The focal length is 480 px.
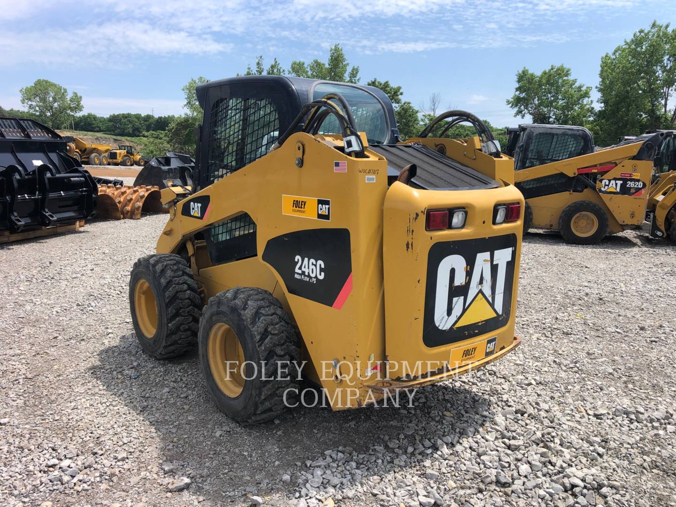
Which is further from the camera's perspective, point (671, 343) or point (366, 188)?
point (671, 343)

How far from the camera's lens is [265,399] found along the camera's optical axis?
2877 millimetres

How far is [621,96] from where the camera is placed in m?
33.3

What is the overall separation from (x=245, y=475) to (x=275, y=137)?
216cm

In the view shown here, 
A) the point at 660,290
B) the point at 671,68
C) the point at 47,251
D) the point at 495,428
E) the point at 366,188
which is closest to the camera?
the point at 366,188

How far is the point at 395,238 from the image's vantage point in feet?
8.31

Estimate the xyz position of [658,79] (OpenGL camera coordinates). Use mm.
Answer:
(21936, 11940, -33062)

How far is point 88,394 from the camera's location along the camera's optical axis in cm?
360

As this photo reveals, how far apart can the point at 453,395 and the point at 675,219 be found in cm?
845

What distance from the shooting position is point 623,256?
8602mm

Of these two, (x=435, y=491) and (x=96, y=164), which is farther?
(x=96, y=164)

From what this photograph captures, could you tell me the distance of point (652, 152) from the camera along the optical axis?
912 cm

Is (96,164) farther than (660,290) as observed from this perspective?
Yes

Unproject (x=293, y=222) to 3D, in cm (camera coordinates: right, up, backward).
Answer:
(-27, 19, -292)

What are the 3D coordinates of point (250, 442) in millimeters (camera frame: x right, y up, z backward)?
(-535, -1163, -2965)

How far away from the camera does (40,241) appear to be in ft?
29.9

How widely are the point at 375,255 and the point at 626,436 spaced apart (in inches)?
81.5

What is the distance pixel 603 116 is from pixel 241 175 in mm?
37552

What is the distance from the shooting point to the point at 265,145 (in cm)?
346

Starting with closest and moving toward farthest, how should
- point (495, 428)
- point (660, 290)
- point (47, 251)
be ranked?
point (495, 428), point (660, 290), point (47, 251)

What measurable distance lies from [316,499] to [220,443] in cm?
77

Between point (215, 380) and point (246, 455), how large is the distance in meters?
0.59

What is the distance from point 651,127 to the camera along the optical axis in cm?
3159
